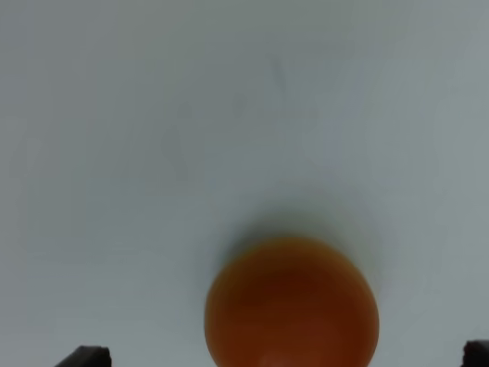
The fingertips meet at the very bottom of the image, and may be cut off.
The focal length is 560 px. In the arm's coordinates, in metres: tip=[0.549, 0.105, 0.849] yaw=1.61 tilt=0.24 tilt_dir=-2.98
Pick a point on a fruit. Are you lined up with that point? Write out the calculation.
Fruit: at (291, 320)
Spot straight below the gripper: (284, 267)
Gap right in the image ≈ 0.002 m
Gap up in the image ≈ -0.018 m
Image right, in the arm's axes = (cos(yaw), sin(yaw)) = (cos(1.61), sin(1.61)) = (-0.039, 0.999)
Image up, in the arm's axes = (-sin(yaw), cos(yaw)) = (-0.999, -0.039)
Move = gap right · image right + gap up · image up = 0.002 · (-0.039, 0.999) + (-0.018) · (-0.999, -0.039) = (0.018, 0.003) m
Goal = tip + move = (0.549, 0.105) + (0.018, 0.003) = (0.567, 0.108) m
Distance to move = √(0.018² + 0.003²) = 0.018 m
Lined up (within 0.02 m)? 0.018 < 0.02, so yes
